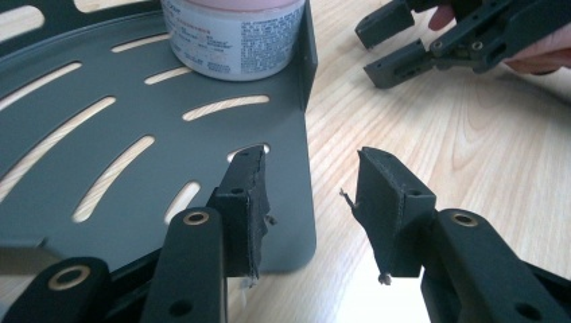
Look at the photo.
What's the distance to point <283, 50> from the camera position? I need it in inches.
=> 7.6 in.
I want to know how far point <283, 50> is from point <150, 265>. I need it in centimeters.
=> 16.1 cm.
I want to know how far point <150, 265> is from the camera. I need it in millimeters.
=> 68 mm.
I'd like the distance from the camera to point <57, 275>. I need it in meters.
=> 0.056 m.
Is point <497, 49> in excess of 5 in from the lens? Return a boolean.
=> True
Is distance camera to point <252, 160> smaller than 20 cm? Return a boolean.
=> True
